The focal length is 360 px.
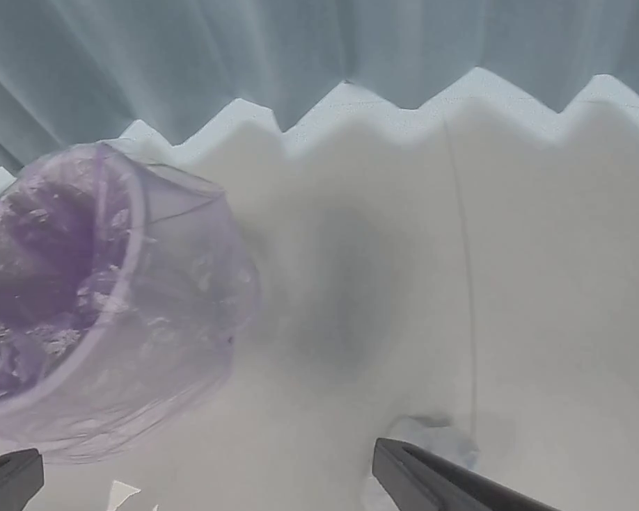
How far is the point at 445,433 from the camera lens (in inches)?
12.30

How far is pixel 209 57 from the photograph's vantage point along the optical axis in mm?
486

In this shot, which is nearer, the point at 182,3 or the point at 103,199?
the point at 103,199

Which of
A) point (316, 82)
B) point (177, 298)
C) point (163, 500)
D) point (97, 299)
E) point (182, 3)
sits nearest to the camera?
point (97, 299)

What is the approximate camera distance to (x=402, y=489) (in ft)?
0.282

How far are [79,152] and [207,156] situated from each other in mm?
320

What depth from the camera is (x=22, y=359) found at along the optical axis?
0.160m

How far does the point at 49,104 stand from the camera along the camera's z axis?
441 mm

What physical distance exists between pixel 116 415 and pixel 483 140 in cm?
53.6

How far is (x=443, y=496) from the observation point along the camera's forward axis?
71 millimetres

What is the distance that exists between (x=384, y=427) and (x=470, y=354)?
0.112 m

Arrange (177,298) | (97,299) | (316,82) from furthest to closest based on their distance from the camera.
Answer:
1. (316,82)
2. (177,298)
3. (97,299)

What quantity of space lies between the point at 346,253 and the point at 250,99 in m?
0.327

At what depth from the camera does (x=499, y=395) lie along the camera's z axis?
33.1cm

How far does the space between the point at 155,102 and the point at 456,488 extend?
0.574 metres

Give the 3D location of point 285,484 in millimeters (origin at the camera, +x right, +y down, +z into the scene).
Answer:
(-22, 224, 318)

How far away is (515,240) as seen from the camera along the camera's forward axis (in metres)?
0.417

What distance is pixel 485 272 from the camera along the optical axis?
0.404 meters

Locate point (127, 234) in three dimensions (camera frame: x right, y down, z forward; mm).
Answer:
(-111, -14, 189)

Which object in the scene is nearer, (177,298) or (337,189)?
(177,298)

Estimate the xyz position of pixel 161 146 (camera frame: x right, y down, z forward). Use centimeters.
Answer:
(-27.5, -20.2, 59.1)

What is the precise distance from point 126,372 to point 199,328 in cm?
5.3

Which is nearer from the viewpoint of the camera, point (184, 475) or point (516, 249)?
point (184, 475)
